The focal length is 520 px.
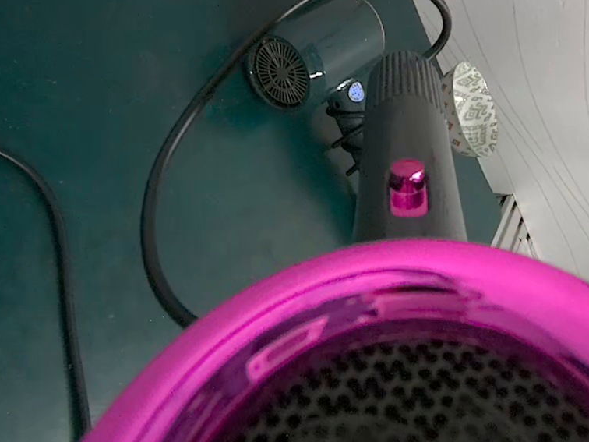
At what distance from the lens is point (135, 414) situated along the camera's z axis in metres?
0.069

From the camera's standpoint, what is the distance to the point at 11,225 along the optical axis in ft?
1.033

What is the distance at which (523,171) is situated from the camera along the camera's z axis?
29.76 inches

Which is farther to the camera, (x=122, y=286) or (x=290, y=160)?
(x=290, y=160)

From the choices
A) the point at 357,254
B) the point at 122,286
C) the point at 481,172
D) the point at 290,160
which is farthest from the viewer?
the point at 481,172

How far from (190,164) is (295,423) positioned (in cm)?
33.4

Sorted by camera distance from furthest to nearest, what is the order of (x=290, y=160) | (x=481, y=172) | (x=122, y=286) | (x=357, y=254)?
(x=481, y=172) → (x=290, y=160) → (x=122, y=286) → (x=357, y=254)

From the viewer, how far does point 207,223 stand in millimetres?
395

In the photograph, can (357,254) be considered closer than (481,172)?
Yes

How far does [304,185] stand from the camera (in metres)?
0.468

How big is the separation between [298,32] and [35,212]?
0.201 m

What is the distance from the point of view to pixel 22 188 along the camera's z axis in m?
0.320

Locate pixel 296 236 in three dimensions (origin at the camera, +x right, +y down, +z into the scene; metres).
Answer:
(0.006, 0.009, 0.452)

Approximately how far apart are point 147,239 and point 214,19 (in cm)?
17.0

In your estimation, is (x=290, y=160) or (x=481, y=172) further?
(x=481, y=172)

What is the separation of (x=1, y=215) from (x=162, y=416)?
27.8 centimetres

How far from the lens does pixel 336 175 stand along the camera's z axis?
0.497 m

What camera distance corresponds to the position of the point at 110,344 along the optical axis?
1.127ft

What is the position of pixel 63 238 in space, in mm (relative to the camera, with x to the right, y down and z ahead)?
(-119, 5, 329)

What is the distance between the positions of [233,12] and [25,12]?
15.4cm

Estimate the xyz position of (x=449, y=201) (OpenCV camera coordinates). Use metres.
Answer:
(0.030, -0.003, 0.097)

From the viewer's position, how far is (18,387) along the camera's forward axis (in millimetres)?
312

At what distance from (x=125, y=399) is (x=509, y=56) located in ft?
2.373
